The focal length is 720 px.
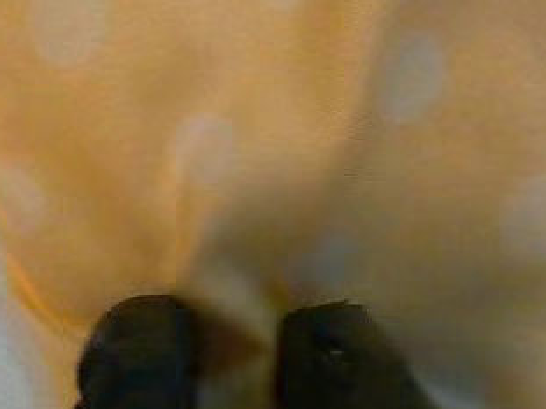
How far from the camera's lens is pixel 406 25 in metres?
0.086

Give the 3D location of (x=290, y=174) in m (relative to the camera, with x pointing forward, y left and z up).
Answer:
(0.086, -0.002, 0.003)

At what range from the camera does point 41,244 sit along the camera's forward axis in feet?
0.309

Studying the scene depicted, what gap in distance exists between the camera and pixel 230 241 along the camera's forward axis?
87 mm

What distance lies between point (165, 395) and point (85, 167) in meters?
0.033

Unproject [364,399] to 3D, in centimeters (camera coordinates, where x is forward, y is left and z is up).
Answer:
(7.2, -0.9, -2.0)

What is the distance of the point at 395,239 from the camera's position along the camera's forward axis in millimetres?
93

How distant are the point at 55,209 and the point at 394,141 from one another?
44mm

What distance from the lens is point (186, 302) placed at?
8.8 centimetres

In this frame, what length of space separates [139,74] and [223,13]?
0.038 feet

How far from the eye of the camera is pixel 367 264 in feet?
0.303

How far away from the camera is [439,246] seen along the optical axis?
93mm

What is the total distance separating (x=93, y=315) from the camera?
9.6 cm

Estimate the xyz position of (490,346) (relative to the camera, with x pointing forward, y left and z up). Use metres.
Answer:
(0.096, -0.028, -0.019)

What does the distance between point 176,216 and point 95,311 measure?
0.020m

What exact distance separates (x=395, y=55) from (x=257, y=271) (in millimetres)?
30

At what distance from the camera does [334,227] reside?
90mm

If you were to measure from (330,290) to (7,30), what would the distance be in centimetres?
5.1
